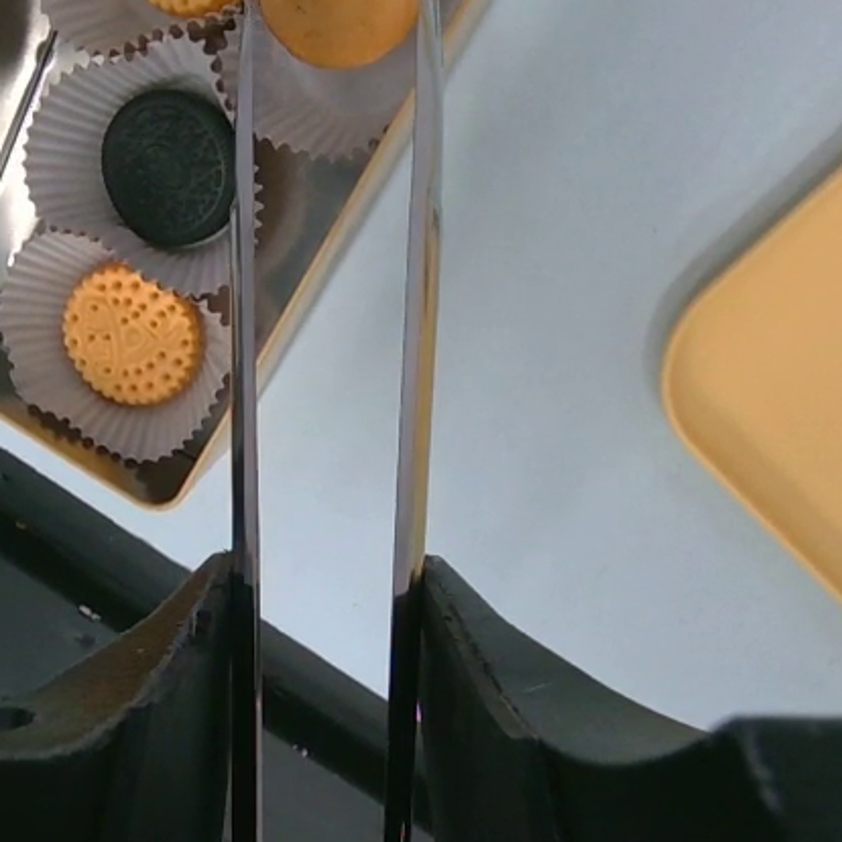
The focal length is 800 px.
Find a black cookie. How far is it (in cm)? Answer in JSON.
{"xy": [169, 143], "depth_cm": 24.3}
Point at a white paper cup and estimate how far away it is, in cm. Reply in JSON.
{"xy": [55, 261], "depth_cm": 25.8}
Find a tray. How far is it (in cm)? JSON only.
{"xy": [820, 369], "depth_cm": 24.5}
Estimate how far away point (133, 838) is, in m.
0.066
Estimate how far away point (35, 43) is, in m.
0.236
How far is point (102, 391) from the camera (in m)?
0.277
